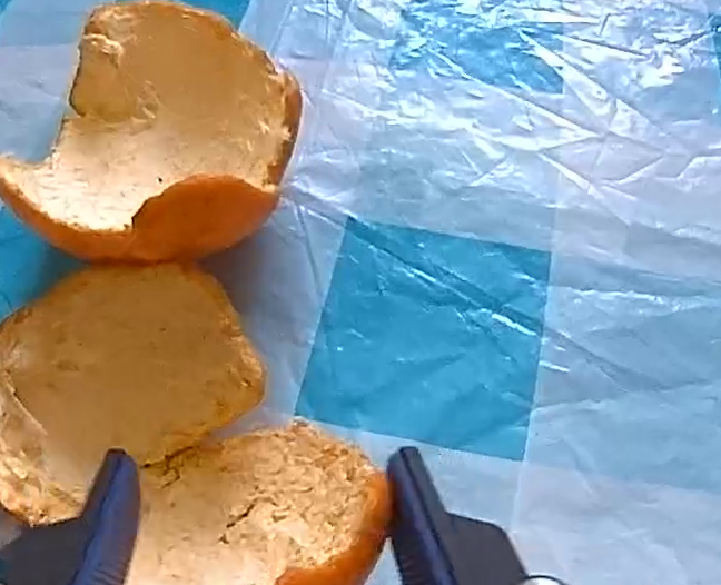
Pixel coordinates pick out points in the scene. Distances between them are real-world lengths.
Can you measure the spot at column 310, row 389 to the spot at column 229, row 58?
95 millimeters
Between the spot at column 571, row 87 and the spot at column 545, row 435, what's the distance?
108 millimeters
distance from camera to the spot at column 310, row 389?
162 millimeters
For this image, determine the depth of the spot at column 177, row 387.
146 millimeters
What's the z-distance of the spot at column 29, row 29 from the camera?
232 millimeters
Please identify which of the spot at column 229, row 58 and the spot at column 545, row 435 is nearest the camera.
the spot at column 545, row 435
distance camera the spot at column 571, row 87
199 millimeters
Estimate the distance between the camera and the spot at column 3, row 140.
206 millimeters
